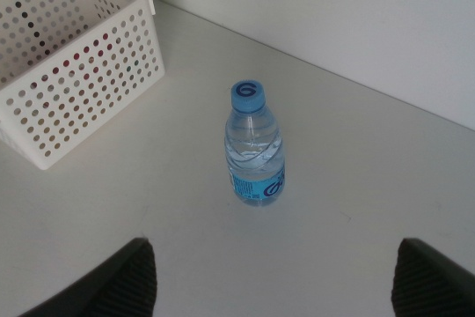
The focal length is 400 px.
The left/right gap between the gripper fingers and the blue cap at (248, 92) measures 1.4 centimeters left.
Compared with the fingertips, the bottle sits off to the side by 0.9 centimeters left.
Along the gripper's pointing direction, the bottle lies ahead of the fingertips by 28.4 centimeters.
